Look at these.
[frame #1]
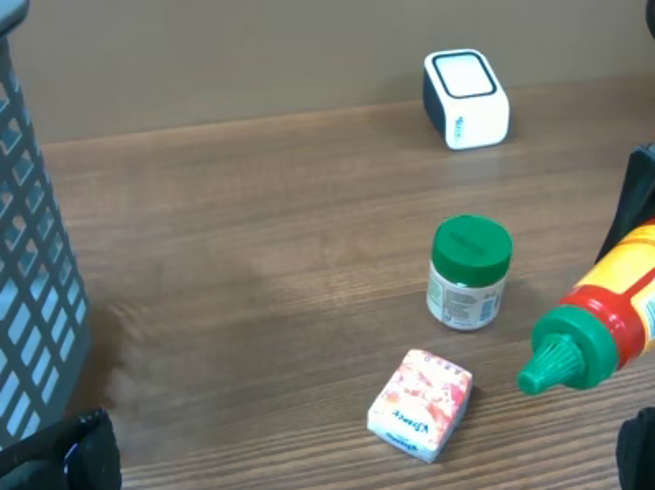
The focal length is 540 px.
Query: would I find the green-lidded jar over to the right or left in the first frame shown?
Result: right
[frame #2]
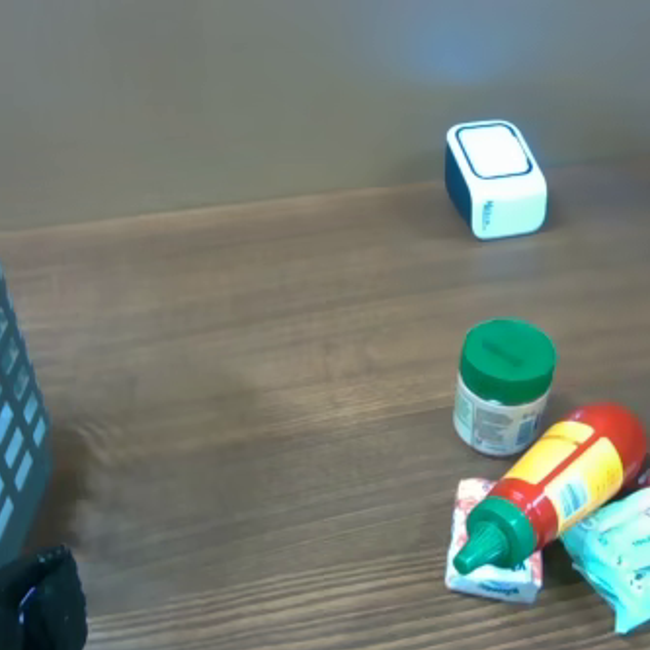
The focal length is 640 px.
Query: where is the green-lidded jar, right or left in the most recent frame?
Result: right
